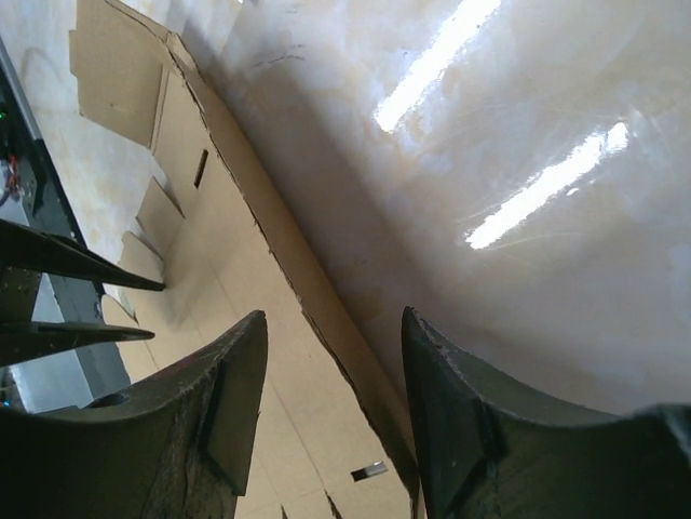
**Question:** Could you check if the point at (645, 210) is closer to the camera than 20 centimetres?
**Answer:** Yes

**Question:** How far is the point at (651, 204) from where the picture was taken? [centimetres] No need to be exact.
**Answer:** 11 centimetres

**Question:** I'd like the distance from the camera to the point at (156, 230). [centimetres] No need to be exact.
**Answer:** 29 centimetres

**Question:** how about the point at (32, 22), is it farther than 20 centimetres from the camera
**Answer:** Yes

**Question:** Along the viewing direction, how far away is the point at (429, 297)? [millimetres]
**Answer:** 159 millimetres

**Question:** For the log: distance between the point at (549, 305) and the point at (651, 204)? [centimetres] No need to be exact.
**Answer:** 4 centimetres

